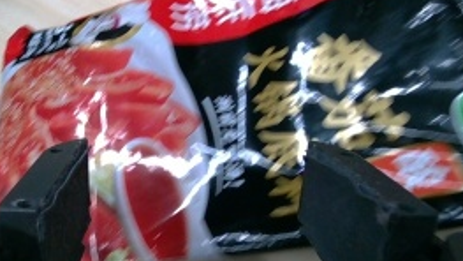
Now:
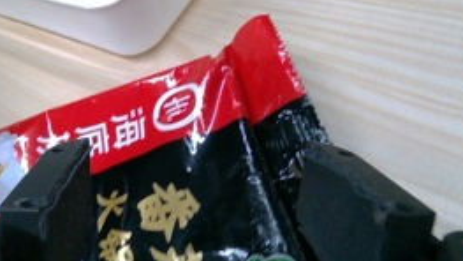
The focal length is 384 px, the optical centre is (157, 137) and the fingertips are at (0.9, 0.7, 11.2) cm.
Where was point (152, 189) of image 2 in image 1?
[317, 42]
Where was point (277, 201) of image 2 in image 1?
out of view
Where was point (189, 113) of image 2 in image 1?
out of view
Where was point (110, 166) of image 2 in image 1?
[256, 29]
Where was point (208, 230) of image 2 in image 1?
[394, 76]
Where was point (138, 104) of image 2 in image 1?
out of view
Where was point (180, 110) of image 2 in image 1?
out of view
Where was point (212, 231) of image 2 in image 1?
[399, 77]
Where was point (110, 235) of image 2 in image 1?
[268, 87]
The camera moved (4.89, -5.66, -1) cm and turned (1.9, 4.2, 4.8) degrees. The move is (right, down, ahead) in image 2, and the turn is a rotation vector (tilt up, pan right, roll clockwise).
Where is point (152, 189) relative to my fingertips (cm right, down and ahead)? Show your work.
In image 1: (317, 42)
Lens distortion: small
Corrected for the turn = (317, 42) rotated by (-1.9, -4.2, -4.8) degrees = (276, 46)
Disparity in y = 46 - 189 = -143 px
Pixels from centre = 46 - 137 = -91 px
Depth = (focal length * move down - pixels from centre * move ahead) / disparity = (384 * (-5.66) - (-91) * (-1)) / (-143) = (-2173.44 - 91) / (-143) = -2264.44 / (-143) = 15.8 cm
Right of the camera = (x - centre x) * depth / focal length = (152 - 157) * 15.8 / 384 = -0.2 cm
Down from the camera = (y - centre y) * depth / focal length = (189 - 137) * 15.8 / 384 = 2.1 cm
From the fingertips = (right, down, depth) - fingertips = (-0.2, 2.1, 15.8) - (0.9, 0.7, 11.2) = (-1.1, 1.4, 4.6) cm
Is that point where the fingertips would close? no
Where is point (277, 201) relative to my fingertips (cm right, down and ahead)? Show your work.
In image 1: out of view, so can't triangulate
Depth: about 13.8 cm
Right of the camera = (x - centre x) * depth / focal length = (277 - 157) * 13.8 / 384 = 4.3 cm
Down from the camera = (y - centre y) * depth / focal length = (201 - 137) * 13.8 / 384 = 2.3 cm
From the fingertips = (right, down, depth) - fingertips = (4.3, 2.3, 13.8) - (0.9, 0.7, 11.2) = (3.4, 1.6, 2.6) cm
Is that point where the fingertips would close? no
